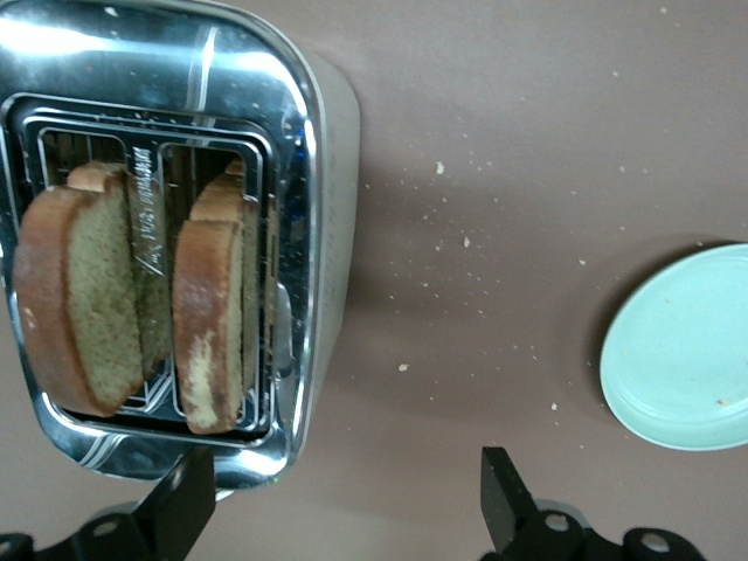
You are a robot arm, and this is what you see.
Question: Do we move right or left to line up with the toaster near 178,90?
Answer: Left.

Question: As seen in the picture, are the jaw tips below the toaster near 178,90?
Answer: Yes.

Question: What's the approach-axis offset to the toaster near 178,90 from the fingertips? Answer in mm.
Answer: Approx. 26mm.

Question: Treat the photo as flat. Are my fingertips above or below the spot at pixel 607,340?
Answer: Below.

